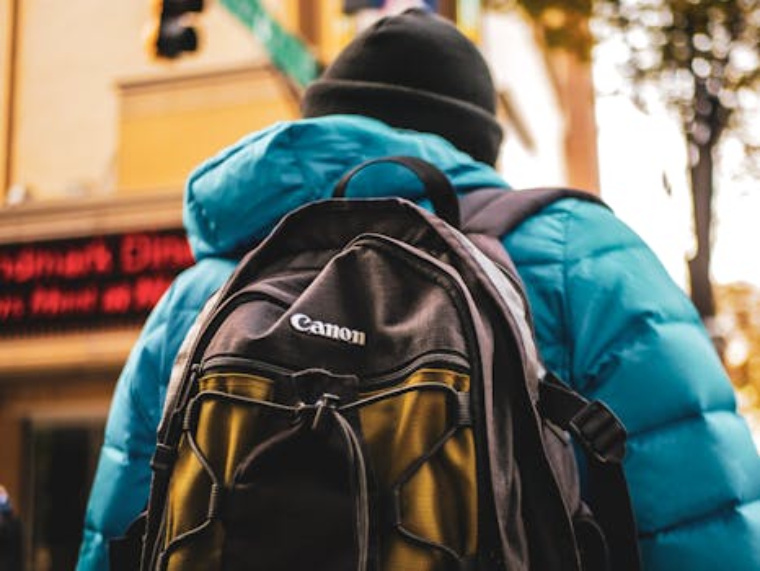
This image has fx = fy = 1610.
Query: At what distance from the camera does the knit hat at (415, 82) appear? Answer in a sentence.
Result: The knit hat at (415, 82) sits about 1.90 meters away.
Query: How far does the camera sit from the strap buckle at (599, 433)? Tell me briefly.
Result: About 1.54 meters from the camera.
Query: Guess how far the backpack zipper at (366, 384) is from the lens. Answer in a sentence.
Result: It's 1.49 meters away.
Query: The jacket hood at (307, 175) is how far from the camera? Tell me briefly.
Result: Around 1.74 meters.
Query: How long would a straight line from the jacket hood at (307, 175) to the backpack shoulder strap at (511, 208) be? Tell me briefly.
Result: Close to 0.23 meters.
